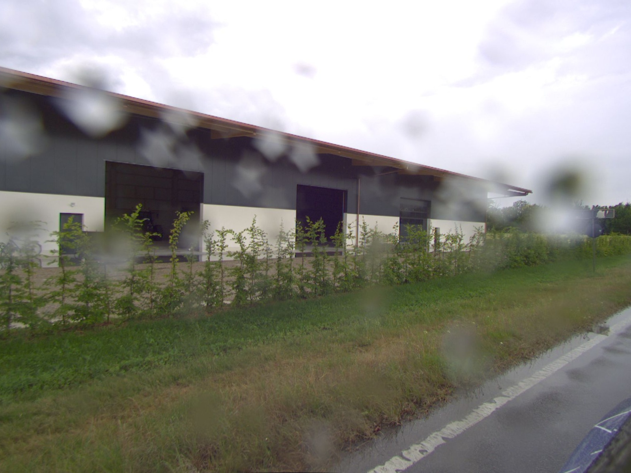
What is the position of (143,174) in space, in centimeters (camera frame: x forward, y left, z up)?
(4330, 1954, 679)

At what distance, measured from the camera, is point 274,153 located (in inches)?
1133

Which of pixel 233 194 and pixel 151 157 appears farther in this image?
pixel 233 194

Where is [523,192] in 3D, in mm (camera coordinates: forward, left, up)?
(51189, -26204, 5433)

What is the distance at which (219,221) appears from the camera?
25810 millimetres

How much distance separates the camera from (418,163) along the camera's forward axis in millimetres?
32868

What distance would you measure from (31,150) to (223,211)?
11.2 metres

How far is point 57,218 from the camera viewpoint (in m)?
19.3

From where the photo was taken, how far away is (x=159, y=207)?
44.7 m

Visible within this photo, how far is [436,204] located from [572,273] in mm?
27612

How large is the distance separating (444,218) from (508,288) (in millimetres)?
34928

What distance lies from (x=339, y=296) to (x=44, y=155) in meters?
17.7

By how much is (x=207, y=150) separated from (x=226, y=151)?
1487 mm

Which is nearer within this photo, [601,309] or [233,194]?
[601,309]

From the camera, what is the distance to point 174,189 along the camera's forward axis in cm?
4567

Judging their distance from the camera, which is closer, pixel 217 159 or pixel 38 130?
pixel 38 130

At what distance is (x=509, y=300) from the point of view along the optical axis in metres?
9.93

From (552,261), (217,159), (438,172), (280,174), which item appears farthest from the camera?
(438,172)

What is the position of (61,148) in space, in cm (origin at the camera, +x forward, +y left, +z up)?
(1928, 1301, 435)

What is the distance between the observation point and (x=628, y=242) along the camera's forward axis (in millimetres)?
34922

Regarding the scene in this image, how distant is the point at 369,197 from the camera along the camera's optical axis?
36.7m

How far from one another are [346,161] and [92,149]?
20.4m

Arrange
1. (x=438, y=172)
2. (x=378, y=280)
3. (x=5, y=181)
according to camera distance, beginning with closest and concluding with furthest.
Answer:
1. (x=378, y=280)
2. (x=5, y=181)
3. (x=438, y=172)
